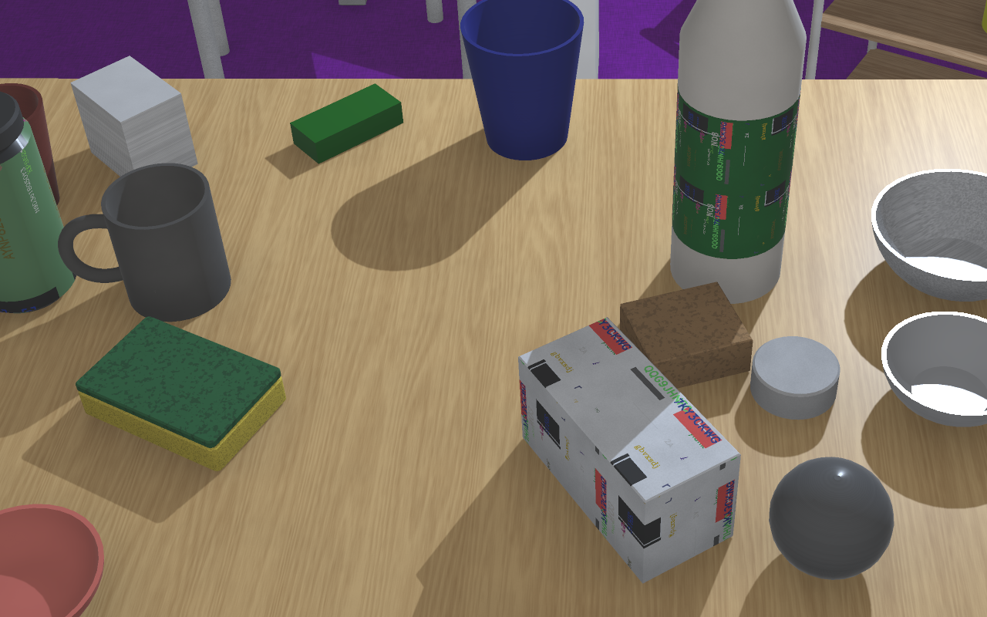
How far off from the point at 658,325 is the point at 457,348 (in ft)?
0.443

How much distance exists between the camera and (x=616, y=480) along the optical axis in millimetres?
770

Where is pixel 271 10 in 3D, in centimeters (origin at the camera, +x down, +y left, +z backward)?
(-54.0, 40.2, -257.4)

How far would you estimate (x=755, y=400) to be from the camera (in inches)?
35.06

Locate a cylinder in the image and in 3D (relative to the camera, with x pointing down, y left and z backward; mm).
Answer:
(794, 377), at (42, -185, -874)

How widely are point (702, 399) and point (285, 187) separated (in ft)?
1.234

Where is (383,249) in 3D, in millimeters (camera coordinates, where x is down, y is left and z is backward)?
(-42, 79, -1021)

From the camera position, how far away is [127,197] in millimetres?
973

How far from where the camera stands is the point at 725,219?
2.990ft

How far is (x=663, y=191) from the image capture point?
41.48 inches

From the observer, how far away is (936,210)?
3.257ft

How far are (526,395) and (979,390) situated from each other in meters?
0.286

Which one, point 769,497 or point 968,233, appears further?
point 968,233

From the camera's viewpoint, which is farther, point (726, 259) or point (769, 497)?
point (726, 259)

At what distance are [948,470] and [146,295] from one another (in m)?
0.529

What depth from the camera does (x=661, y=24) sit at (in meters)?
2.470

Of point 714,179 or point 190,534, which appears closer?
point 190,534

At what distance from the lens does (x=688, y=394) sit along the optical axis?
0.900m

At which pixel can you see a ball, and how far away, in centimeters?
(831, 518), 74.7 centimeters
